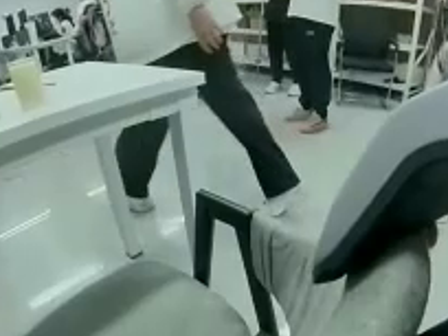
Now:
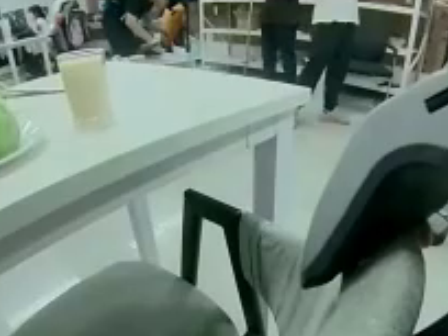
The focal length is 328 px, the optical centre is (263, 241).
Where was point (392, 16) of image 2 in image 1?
[395, 12]
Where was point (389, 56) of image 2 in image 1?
[391, 51]
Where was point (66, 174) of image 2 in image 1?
out of view
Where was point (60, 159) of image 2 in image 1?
out of view
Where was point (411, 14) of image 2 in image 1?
[414, 9]
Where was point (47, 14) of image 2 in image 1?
[71, 16]
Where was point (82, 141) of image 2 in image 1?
[16, 117]
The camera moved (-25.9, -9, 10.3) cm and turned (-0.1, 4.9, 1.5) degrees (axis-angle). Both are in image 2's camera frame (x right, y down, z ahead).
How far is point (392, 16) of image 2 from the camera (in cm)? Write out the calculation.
Match in image 1: (395, 12)
Lens distortion: too large to triangulate
Estimated depth: about 288.7 cm
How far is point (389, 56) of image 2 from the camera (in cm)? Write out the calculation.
Match in image 1: (391, 51)
Lens distortion: too large to triangulate
Estimated depth: about 291.4 cm
